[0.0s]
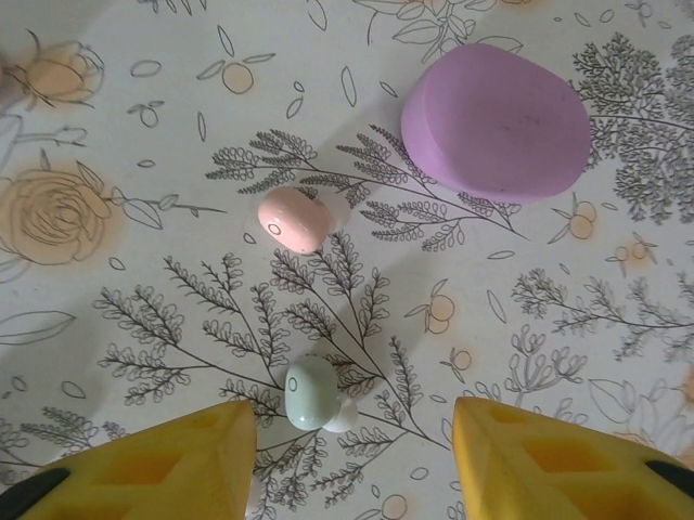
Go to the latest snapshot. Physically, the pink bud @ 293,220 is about 0.023 m in length.
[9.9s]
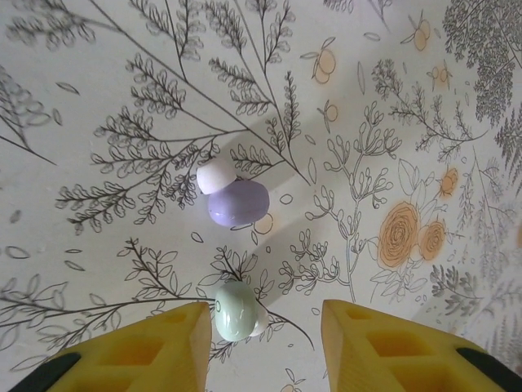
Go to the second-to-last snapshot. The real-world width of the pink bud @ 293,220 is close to 0.016 m.
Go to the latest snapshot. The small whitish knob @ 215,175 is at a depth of 0.099 m.
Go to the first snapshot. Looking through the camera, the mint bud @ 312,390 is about 0.125 m away.
